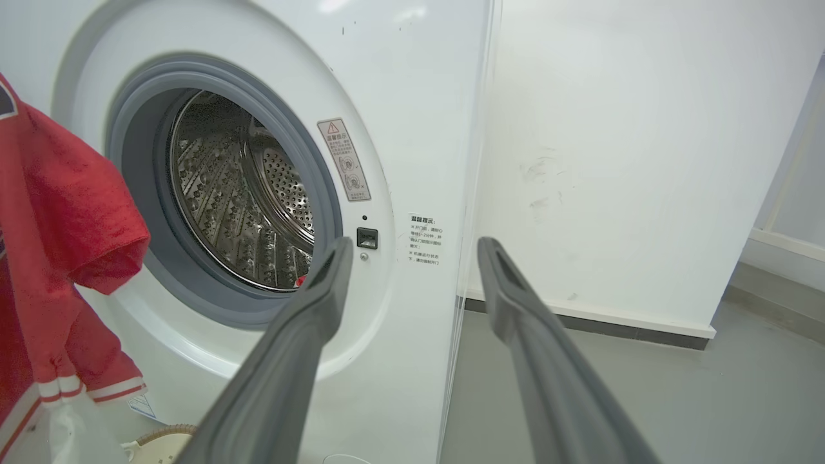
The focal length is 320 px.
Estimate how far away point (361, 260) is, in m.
0.350
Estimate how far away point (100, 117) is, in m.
0.378
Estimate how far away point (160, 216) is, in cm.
47.1
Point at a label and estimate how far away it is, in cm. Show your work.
Pixel: (333, 129)
Edge pixels: (329, 120), (362, 200)
Size in the image = √((362 − 329)² + (200 − 120)²) = 87 px
True size ≈ 8.3 cm
Distance from the camera = focal length × true size ÷ size in the image = 320 × 8.3 ÷ 87 = 30.5 cm
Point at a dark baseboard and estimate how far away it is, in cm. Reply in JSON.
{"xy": [620, 330], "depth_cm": 91.1}
